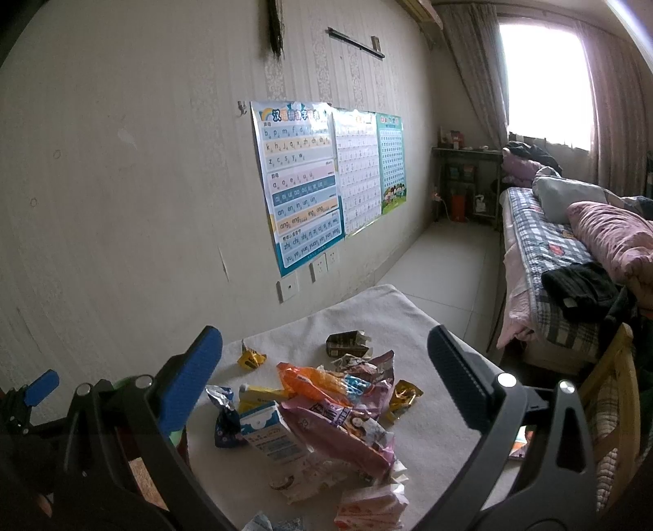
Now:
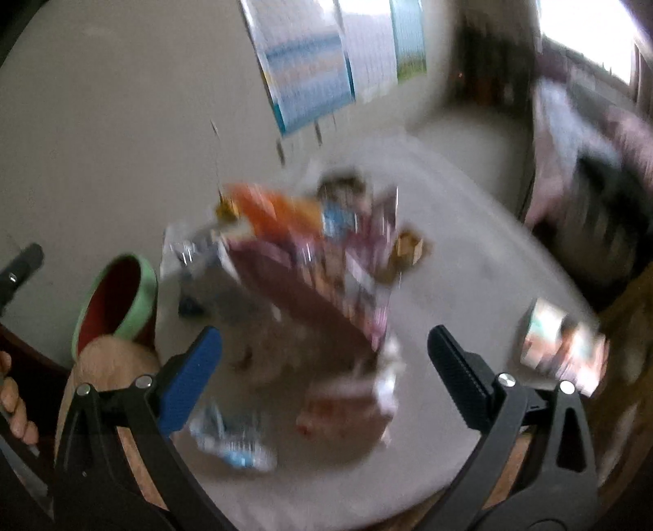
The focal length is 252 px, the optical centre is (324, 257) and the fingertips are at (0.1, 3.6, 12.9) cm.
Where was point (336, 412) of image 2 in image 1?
[363, 510]
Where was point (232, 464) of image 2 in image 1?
out of view
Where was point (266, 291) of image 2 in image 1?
[309, 437]
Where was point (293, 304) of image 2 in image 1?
[330, 446]
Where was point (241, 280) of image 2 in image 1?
[290, 430]
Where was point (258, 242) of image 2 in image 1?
[301, 404]
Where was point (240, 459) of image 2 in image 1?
out of view
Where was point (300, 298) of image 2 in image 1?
[335, 442]
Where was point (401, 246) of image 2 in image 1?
[398, 390]
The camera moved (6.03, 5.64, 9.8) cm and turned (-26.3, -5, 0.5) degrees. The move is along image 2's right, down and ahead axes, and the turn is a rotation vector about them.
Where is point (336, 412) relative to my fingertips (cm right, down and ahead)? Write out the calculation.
In image 1: (363, 510)
Lens distortion: too large to triangulate
Depth: about 17.3 cm
Right of the camera: about 0.9 cm
Down from the camera: about 12.3 cm
Offset = (right, down, depth) - fingertips = (0.9, 12.3, 17.3) - (0.1, 3.6, 12.9) = (0.8, 8.7, 4.4) cm
Would closing now pinch that exact spot? no
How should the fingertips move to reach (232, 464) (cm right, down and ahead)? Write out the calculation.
In image 1: out of view, so can't triangulate
Depth: about 15.0 cm
Right of the camera: about -8.0 cm
Down from the camera: about 17.8 cm
Offset = (right, down, depth) - fingertips = (-8.0, 17.8, 15.0) - (0.1, 3.6, 12.9) = (-8.1, 14.2, 2.1) cm
Would closing now pinch that exact spot? no
